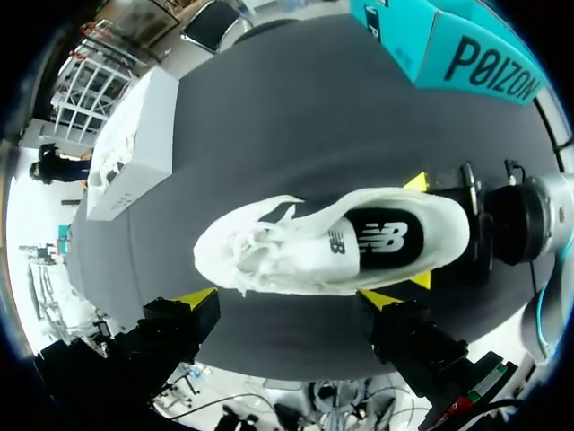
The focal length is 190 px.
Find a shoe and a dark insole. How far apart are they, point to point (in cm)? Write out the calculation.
Shoe: pixel (314, 247), depth: about 14.9 cm
Dark insole: pixel (386, 241), depth: about 17.0 cm
Gap across the image: about 7.6 cm
Depth gap = 17.0 - 14.9 = 2.1 cm
Distance = sqrt(gap across the image^2 + depth gap^2) = sqrt(7.6^2 + 2.1^2) = 7.9 cm
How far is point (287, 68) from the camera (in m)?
0.251
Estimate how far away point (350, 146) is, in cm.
22.0
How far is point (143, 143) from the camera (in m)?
0.241
